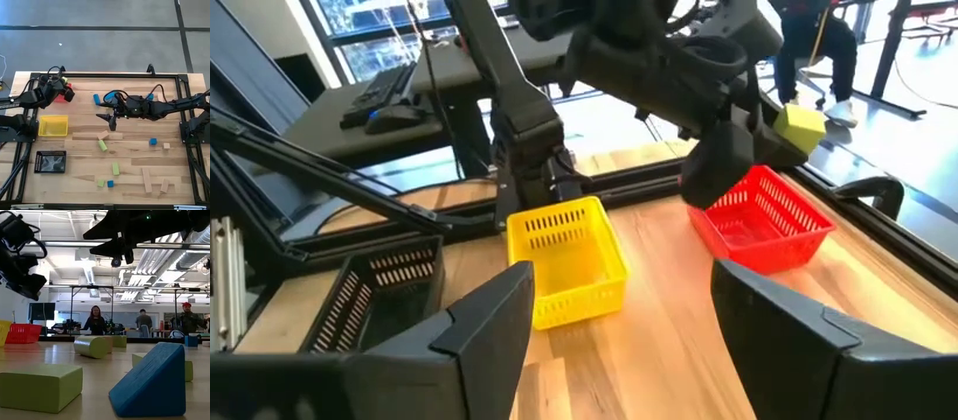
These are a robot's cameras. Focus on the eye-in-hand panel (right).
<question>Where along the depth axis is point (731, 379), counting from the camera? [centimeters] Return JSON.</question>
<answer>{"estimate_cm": 31.7}</answer>
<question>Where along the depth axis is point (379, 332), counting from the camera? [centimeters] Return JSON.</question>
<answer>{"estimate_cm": 40.9}</answer>
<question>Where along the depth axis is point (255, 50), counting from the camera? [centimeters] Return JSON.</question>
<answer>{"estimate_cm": 245.3}</answer>
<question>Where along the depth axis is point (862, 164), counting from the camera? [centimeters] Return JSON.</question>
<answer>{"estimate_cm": 214.0}</answer>
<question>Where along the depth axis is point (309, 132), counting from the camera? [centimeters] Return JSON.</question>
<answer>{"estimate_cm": 82.2}</answer>
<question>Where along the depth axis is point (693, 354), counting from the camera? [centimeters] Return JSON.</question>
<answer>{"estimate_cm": 34.1}</answer>
